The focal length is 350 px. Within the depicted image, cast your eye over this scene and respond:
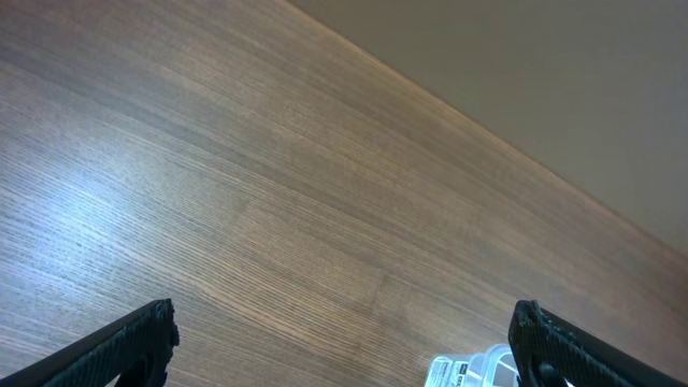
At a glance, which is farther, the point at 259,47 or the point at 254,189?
the point at 259,47

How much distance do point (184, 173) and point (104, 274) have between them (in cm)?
11.1

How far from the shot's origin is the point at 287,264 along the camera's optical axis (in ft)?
1.138

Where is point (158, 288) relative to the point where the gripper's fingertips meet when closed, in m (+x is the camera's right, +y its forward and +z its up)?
(-0.159, 0.203, -0.048)

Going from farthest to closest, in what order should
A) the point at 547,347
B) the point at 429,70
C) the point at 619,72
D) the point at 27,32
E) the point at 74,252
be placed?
the point at 429,70 > the point at 619,72 > the point at 27,32 > the point at 74,252 > the point at 547,347

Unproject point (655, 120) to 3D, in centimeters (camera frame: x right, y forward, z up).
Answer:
(37.9, 42.1, 9.0)

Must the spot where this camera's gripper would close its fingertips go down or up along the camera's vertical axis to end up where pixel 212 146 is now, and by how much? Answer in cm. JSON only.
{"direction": "up", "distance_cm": 8.3}

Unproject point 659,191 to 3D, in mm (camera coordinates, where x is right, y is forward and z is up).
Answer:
(464, 509, 4)

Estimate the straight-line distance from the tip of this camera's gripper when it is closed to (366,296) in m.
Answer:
0.280

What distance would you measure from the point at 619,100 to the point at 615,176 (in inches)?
5.88

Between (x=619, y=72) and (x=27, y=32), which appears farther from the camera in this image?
(x=619, y=72)

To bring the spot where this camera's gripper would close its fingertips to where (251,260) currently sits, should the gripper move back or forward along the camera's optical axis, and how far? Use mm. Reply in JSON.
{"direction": "forward", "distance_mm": 240}

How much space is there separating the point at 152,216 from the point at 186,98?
134 mm

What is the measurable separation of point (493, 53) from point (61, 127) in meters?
0.472

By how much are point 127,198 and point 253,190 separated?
113 millimetres

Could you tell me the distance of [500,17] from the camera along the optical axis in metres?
0.391

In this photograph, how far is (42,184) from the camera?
295 mm

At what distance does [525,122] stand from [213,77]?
1.376ft

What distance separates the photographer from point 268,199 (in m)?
0.363

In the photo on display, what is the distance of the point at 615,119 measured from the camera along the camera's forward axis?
17.33 inches

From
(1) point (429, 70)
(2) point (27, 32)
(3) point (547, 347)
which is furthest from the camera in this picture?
(1) point (429, 70)

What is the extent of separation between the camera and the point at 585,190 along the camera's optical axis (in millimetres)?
560

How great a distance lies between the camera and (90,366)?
2.57 inches

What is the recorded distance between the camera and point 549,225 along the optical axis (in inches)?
19.92

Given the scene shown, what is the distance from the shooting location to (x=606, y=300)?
493mm

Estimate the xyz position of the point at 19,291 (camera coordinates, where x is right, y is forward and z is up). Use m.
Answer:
(-0.248, 0.264, -0.075)

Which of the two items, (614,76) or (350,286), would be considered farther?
(614,76)
